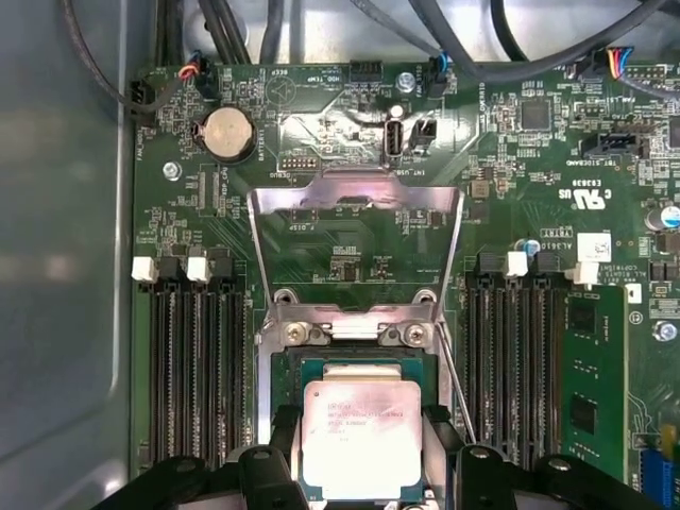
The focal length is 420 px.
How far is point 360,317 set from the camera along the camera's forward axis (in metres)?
0.165

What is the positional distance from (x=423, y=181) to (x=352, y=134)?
3.4 centimetres

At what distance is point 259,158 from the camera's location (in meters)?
0.170

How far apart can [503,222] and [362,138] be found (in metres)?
0.065

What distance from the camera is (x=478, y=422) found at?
163mm

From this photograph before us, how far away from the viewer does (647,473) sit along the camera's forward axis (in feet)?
0.521

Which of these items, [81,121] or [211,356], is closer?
[81,121]

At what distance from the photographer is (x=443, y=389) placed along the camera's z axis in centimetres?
16.3

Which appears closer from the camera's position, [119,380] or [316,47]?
[119,380]

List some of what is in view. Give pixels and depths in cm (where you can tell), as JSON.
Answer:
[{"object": "cpu cover", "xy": [355, 193], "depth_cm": 16.8}, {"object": "thin lever wire", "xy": [458, 390]}]

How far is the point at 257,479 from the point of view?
3.75 inches

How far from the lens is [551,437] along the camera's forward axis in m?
0.159

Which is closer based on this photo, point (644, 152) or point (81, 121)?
point (81, 121)

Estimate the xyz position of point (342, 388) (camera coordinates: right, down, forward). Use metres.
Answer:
(0.002, 0.046, 0.152)

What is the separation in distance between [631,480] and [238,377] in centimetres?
15.8

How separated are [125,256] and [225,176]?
0.166 feet

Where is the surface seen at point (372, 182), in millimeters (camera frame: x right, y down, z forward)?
(14, -31, 168)

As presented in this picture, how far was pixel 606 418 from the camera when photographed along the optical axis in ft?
0.446
